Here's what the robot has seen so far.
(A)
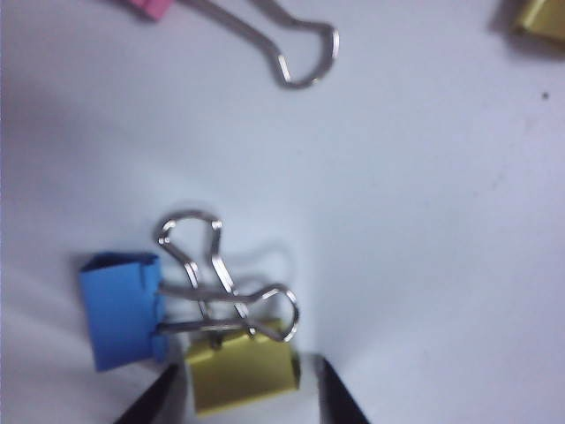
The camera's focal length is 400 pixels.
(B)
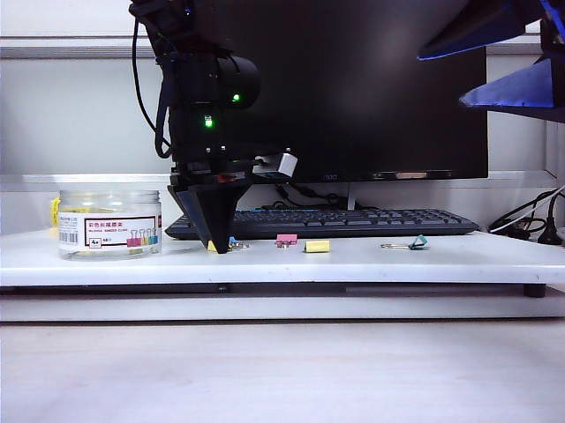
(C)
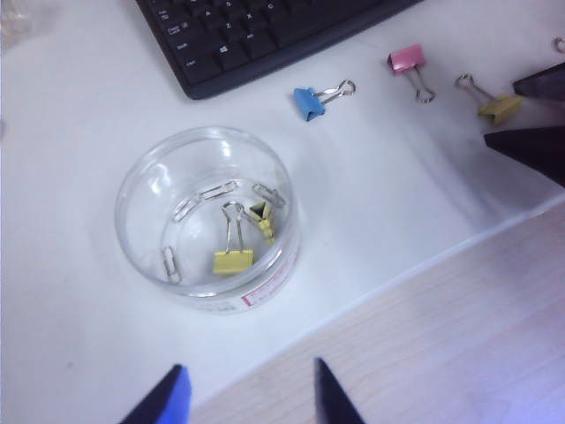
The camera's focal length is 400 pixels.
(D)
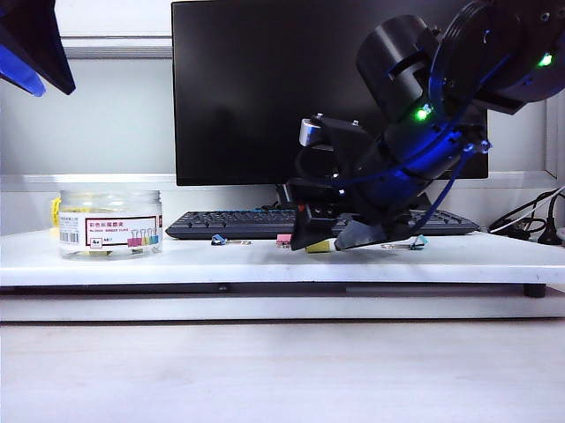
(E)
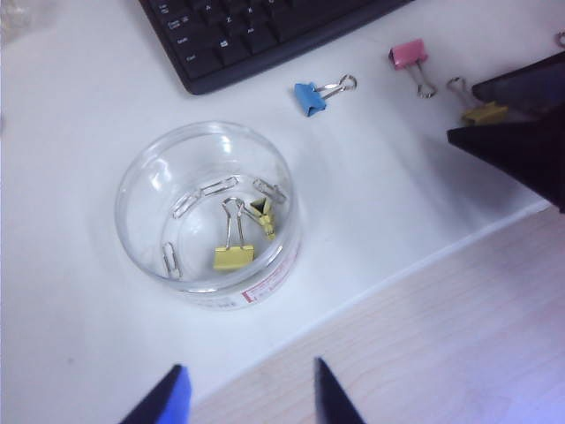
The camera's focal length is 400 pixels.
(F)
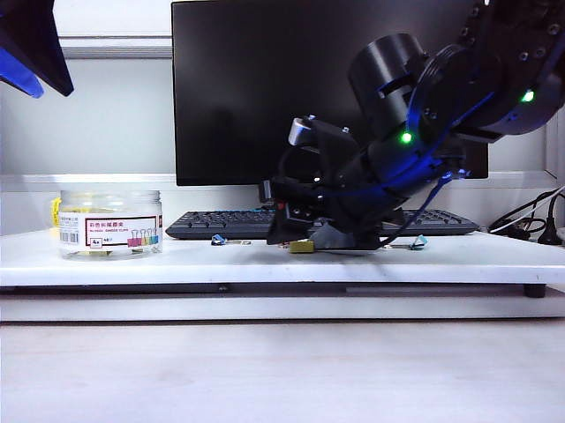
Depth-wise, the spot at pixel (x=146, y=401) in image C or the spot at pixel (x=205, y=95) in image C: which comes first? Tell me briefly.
Looks like the spot at pixel (x=146, y=401) in image C.
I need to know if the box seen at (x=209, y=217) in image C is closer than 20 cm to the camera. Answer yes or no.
No.
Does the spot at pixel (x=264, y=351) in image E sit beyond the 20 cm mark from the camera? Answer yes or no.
Yes.
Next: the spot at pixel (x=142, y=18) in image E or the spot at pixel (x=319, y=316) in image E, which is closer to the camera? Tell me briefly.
The spot at pixel (x=319, y=316) in image E, it seems.
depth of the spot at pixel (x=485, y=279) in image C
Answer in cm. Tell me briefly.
Close to 31.0 cm.
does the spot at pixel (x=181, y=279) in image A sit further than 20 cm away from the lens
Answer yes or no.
No.
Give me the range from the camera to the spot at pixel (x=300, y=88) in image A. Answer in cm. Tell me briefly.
8.3 cm from the camera.
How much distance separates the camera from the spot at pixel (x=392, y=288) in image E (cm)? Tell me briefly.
It's 31.2 cm away.
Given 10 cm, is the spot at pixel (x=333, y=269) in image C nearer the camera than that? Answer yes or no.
No.
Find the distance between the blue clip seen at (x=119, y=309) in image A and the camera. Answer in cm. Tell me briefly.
Roughly 8.9 cm.
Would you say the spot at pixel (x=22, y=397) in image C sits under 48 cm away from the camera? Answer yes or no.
Yes.
